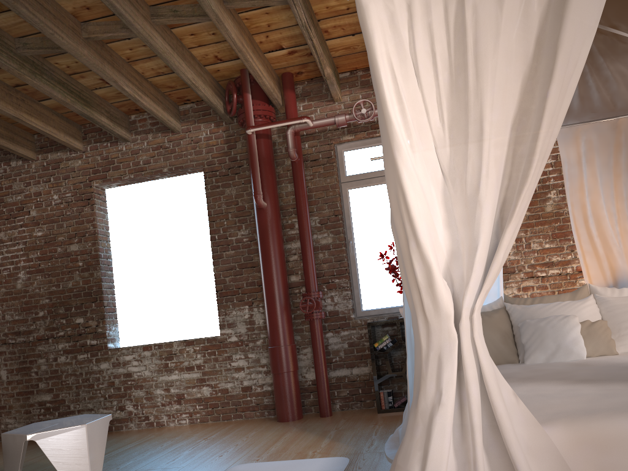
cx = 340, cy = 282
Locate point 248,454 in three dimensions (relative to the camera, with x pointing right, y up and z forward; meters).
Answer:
(-0.69, -1.28, 4.02)

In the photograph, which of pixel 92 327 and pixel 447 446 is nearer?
pixel 447 446

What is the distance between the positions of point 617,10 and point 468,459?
8.79ft

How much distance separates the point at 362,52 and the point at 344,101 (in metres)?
0.52

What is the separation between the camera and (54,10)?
12.9ft

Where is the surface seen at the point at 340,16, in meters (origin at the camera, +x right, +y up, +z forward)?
(-0.02, 2.22, 4.52)

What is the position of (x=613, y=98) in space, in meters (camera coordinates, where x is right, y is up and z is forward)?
(1.81, 1.23, 3.61)

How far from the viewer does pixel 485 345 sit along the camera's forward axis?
178 centimetres

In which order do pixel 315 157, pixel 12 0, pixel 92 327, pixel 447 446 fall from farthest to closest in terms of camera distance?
pixel 92 327, pixel 315 157, pixel 12 0, pixel 447 446

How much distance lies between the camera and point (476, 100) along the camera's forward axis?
1.76 metres

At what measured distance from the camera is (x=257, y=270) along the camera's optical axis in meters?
5.57

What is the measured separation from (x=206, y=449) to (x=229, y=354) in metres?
1.36

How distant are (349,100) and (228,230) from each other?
1.81 meters

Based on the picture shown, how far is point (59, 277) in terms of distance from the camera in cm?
598

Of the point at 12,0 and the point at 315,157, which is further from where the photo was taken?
the point at 315,157

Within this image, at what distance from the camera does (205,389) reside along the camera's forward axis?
5620mm

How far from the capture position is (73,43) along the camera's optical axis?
13.4ft

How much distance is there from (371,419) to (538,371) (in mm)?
2079

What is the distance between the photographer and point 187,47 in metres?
4.72

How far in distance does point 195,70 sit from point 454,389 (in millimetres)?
4181

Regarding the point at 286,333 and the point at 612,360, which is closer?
the point at 612,360

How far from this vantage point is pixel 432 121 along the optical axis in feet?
6.02

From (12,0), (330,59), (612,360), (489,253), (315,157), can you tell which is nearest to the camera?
(489,253)
